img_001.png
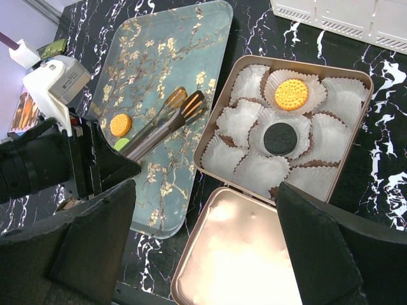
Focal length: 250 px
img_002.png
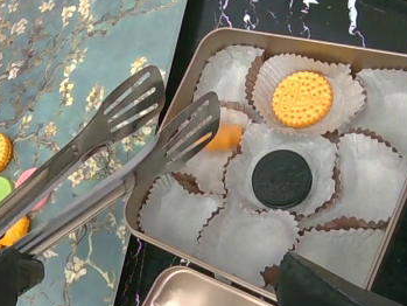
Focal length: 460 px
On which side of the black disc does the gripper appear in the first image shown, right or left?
left
